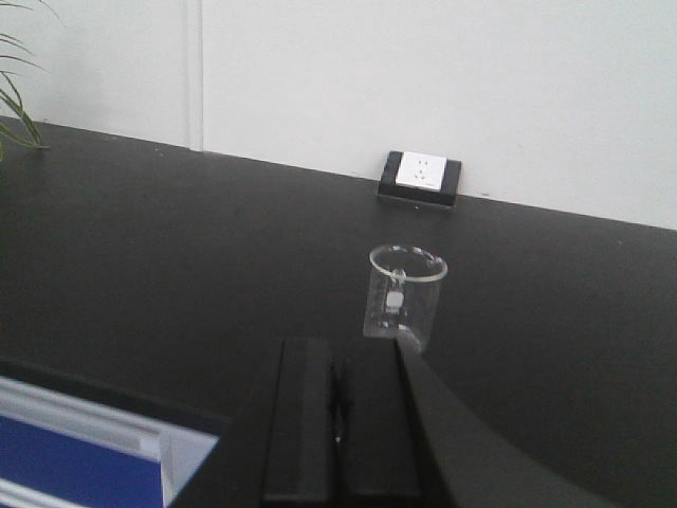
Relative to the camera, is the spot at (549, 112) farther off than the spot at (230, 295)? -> Yes
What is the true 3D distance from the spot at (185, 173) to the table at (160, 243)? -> ~32.9cm
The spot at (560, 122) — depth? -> ~96.3cm
